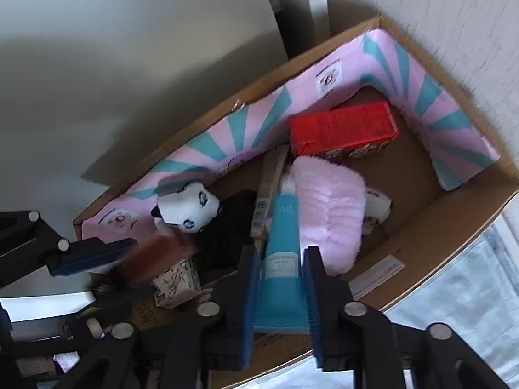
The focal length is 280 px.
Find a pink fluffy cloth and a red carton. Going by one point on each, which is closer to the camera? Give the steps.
Pink fluffy cloth: pixel (330, 206), depth ≈ 18.2 cm
Red carton: pixel (341, 128), depth ≈ 22.5 cm
Comparison: 18.2 < 22.5
Closer: pink fluffy cloth
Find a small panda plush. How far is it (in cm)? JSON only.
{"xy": [187, 208], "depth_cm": 22.8}
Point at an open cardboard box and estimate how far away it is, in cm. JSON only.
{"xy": [454, 220], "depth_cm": 17.1}
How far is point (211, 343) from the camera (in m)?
0.063
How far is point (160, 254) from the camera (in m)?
0.226
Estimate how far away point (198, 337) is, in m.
0.060
